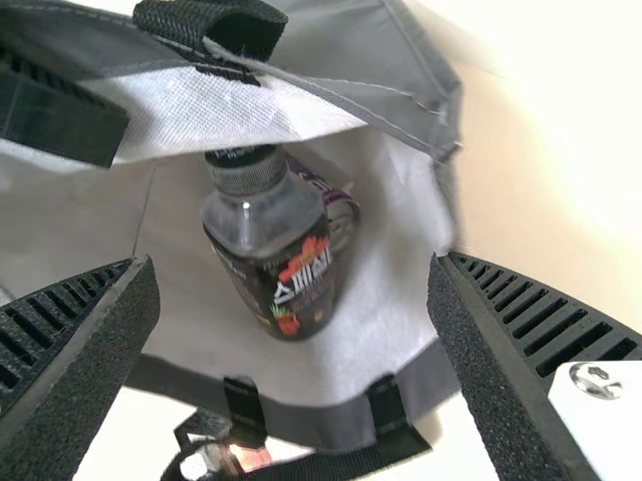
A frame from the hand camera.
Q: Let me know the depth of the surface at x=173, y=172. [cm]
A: around 37.0 cm
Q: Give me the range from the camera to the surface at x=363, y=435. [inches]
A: around 10.1 in
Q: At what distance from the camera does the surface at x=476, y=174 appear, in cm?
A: around 33.8 cm
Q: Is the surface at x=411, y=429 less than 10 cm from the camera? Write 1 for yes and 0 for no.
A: 0
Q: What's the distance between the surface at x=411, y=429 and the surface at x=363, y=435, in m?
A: around 0.032 m
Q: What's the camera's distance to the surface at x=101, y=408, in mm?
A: around 82 mm
